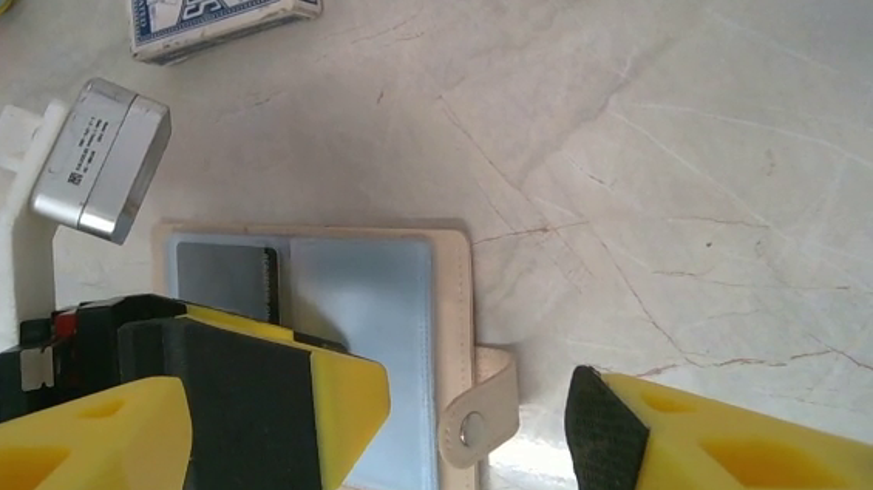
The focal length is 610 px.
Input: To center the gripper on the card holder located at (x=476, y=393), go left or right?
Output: Right
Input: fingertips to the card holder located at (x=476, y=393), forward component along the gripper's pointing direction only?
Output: 69 millimeters
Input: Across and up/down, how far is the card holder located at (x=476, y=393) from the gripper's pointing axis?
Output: Right 30 millimeters, down 68 millimeters
